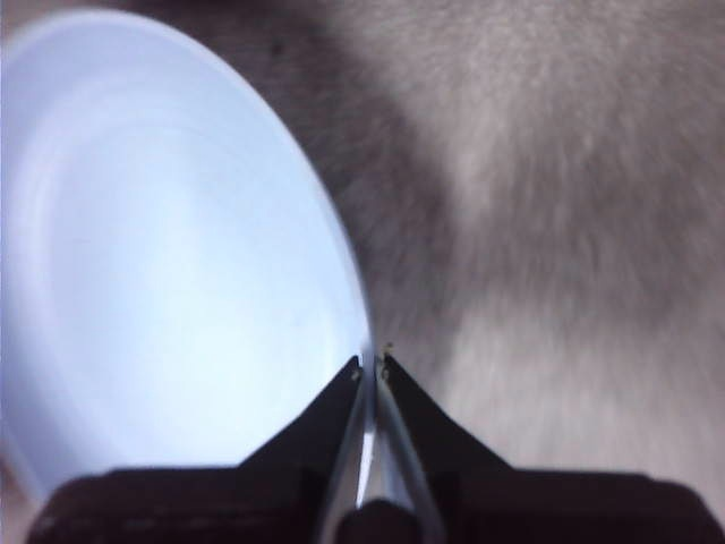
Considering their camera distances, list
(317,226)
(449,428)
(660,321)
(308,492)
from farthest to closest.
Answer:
(317,226) → (660,321) → (449,428) → (308,492)

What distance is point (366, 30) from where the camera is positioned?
0.151m

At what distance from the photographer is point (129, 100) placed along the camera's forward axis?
173mm

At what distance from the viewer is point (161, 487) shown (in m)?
0.055

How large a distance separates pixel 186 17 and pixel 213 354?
117mm

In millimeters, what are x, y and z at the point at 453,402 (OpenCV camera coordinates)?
(26, 42, 163)

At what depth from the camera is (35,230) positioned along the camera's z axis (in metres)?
0.206

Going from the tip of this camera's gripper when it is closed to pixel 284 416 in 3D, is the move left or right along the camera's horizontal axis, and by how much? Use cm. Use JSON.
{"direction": "left", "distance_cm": 3.0}

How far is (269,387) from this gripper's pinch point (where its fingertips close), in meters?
0.063

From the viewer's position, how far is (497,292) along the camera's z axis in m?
0.150

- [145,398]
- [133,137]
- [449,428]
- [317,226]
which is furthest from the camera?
[145,398]

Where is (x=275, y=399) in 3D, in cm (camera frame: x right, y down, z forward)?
(-3.2, 4.4, 17.3)

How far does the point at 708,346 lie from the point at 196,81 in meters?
0.164

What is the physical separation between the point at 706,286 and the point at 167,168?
0.166m

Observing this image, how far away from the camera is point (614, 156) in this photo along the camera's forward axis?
13.2cm

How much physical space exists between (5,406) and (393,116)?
0.635 feet

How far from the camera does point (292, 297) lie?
165 mm

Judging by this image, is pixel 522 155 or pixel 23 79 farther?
pixel 23 79

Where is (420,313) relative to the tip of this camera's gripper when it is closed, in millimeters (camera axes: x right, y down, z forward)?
(15, -16, 38)

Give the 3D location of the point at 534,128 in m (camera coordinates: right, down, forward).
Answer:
(0.044, -0.038, 0.138)

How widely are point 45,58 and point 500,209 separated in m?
0.162

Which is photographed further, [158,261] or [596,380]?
[158,261]

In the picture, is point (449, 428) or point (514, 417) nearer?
point (449, 428)

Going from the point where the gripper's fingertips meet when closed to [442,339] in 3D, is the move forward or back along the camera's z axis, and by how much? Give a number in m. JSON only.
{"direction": "forward", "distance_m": 0.037}

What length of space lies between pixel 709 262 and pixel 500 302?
0.173ft

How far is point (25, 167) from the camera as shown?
197mm

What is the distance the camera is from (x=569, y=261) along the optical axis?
0.141 metres
